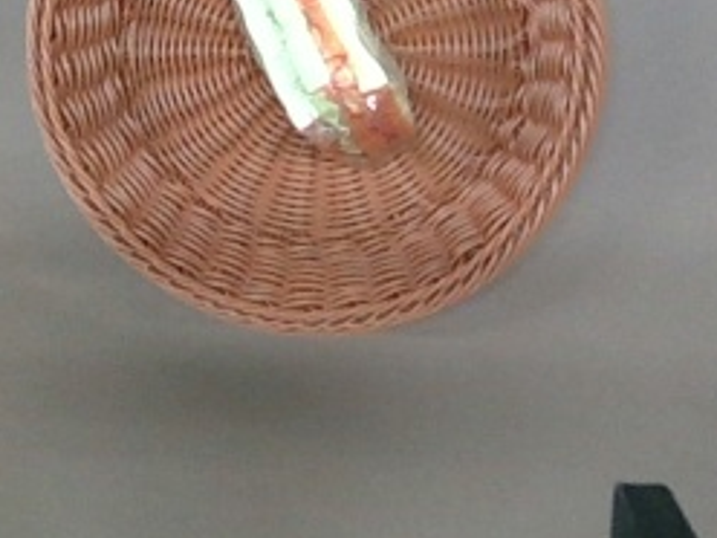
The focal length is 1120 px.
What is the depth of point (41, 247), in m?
0.644
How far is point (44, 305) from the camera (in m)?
0.650
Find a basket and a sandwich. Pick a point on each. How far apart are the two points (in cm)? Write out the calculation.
Basket: pixel (316, 258), depth ≈ 61.4 cm
Sandwich: pixel (310, 15), depth ≈ 51.5 cm
Difference across the image ≈ 12.2 cm
Depth difference = 61.4 − 51.5 = 9.9 cm
Distance = √(difference across the image² + depth difference²) = √(12.2² + 9.9²) = 15.7 cm
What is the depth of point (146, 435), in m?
0.660
